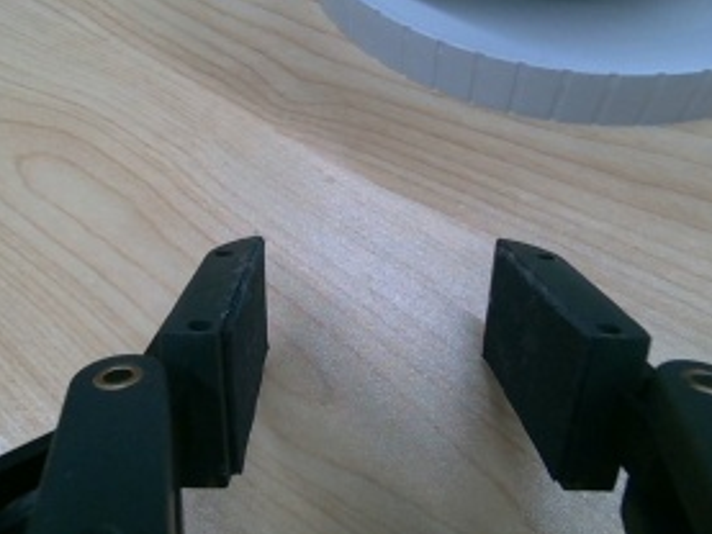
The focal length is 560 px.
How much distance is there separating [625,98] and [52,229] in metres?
0.138

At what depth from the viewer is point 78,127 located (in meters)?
0.146

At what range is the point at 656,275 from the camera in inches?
4.60

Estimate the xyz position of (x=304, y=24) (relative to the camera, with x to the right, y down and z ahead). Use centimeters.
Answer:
(-1.5, -7.1, 16.3)

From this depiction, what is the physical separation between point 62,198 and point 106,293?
0.032m

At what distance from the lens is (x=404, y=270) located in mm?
120

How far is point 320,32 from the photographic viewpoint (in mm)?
161

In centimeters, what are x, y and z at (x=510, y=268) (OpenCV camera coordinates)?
(2.4, 0.0, 8.8)

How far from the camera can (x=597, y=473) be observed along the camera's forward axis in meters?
0.075

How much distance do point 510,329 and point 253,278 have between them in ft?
0.134

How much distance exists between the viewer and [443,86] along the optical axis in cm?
14.4

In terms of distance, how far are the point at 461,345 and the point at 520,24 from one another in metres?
0.083

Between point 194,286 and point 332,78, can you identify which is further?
point 332,78

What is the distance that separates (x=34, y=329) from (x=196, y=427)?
0.066 meters

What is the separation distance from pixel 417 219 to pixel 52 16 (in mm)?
137

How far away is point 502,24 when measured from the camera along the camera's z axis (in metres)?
0.139

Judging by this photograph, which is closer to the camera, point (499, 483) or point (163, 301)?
point (499, 483)

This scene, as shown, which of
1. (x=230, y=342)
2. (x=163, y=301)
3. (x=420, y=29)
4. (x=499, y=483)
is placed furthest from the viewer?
(x=420, y=29)

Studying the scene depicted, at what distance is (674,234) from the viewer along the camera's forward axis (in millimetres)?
122

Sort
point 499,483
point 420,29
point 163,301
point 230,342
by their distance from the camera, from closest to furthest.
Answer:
point 230,342 < point 499,483 < point 163,301 < point 420,29

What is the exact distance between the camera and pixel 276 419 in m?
0.105

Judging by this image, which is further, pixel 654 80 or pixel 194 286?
pixel 654 80

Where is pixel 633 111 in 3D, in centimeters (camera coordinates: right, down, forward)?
(6.5, -3.7, 13.4)
